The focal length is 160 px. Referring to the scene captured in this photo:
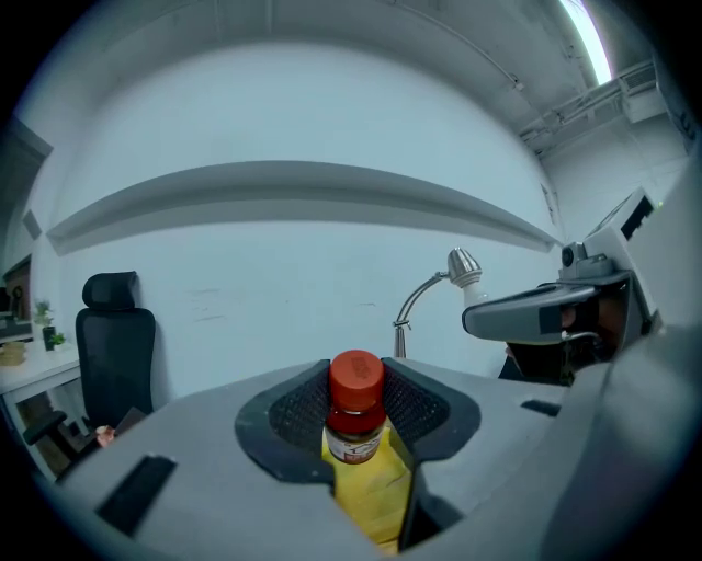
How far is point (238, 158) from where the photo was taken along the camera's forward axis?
0.423m

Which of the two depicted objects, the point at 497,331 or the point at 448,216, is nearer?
the point at 497,331

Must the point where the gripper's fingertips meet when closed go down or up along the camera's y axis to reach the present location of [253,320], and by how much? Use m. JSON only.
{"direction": "down", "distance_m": 0.103}

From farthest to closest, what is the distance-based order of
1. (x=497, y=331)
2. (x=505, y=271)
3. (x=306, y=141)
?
(x=505, y=271) > (x=306, y=141) > (x=497, y=331)

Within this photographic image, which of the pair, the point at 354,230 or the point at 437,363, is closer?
the point at 354,230

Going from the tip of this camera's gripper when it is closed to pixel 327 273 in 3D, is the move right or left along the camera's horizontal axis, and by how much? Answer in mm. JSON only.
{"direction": "left", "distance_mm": 107}

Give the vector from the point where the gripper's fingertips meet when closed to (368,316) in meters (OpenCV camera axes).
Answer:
(0.056, 0.101, 0.566)

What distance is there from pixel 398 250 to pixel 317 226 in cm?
37.4

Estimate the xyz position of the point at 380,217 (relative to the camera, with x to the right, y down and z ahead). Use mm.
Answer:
(126, -282, 723)

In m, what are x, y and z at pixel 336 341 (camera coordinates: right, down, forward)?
(-0.065, 0.248, 0.633)

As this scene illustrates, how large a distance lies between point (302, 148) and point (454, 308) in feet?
3.322

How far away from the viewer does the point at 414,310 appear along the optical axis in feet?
2.420

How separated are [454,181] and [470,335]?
0.859 meters

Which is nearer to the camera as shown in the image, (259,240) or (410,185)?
(259,240)

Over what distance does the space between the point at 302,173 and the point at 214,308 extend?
616 mm

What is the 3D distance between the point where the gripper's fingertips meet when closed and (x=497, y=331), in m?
0.106

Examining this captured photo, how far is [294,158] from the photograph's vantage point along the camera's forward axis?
0.475 m

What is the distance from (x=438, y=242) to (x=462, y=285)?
63.7 centimetres

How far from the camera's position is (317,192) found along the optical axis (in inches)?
25.80

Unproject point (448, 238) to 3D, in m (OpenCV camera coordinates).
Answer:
(0.527, -0.226, 0.827)

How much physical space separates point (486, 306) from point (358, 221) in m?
0.647

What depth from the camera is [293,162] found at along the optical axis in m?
0.484

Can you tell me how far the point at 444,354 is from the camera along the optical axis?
0.772 metres

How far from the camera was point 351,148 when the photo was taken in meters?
0.534

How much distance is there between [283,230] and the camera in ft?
2.008

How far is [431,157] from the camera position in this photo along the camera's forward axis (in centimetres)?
64.4

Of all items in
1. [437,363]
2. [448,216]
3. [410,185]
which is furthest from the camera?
[448,216]
